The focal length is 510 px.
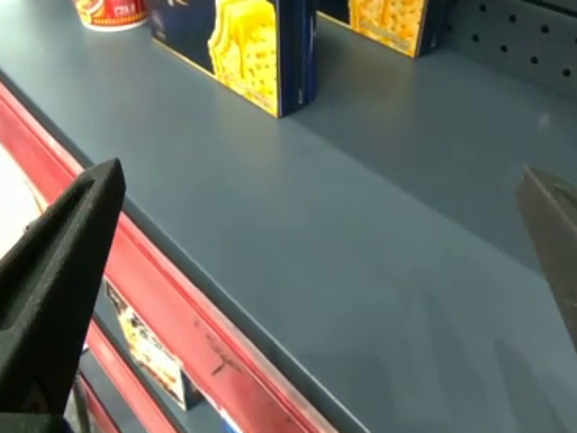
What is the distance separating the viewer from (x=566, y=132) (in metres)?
0.34

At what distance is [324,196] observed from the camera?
0.977 ft

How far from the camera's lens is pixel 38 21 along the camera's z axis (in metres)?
0.45

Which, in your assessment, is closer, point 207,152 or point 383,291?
point 383,291

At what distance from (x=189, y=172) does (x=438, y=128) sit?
0.545 feet

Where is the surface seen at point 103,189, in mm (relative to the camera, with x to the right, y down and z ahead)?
(-39, -6, 109)

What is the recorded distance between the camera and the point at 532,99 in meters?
0.36

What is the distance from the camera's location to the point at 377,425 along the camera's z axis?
0.693ft

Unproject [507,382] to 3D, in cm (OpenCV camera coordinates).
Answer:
(9.4, 7.0, 22.0)

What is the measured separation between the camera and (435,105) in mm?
360

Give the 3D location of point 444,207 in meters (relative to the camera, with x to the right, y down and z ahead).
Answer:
(0.090, -0.005, 0.291)

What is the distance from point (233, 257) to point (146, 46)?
0.24 metres

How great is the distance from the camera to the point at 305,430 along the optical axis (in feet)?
0.72

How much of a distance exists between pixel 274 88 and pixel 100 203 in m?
0.25

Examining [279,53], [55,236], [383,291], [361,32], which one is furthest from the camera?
[361,32]

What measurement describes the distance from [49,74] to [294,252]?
257mm

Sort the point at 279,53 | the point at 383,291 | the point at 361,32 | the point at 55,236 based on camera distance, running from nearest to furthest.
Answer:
the point at 55,236 < the point at 383,291 < the point at 279,53 < the point at 361,32

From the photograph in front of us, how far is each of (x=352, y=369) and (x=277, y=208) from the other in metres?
0.10

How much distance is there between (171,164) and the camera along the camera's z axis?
318 millimetres

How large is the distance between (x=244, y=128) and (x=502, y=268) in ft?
0.59

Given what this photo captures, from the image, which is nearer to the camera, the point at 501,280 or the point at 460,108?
the point at 501,280

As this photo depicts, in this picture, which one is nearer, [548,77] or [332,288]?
[332,288]

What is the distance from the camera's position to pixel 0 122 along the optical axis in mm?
384
